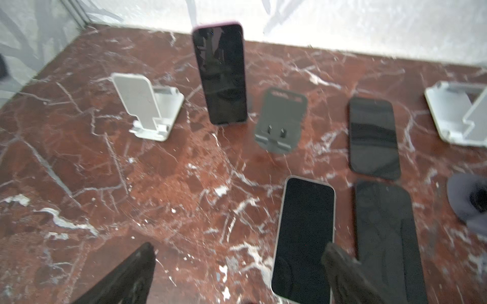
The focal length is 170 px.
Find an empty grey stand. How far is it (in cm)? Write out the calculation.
Pixel: (280, 121)
Edges: (259, 116), (301, 127)
Size in pixels = √((301 - 259)² + (127 - 116)²) = 43 px
Real size ≈ 6.3 cm
Distance = focal length · real size / size in pixels = 170 · 6.3 / 43 = 24.9 cm
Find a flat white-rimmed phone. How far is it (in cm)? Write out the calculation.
Pixel: (303, 237)
Edges: (276, 238), (331, 242)
Size in pixels = √((331 - 276)² + (242 - 238)²) = 55 px
Real size ≈ 7.2 cm
Distance = focal length · real size / size in pixels = 170 · 7.2 / 55 = 22.3 cm
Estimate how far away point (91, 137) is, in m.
0.34
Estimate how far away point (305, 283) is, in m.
0.21
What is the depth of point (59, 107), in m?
0.38
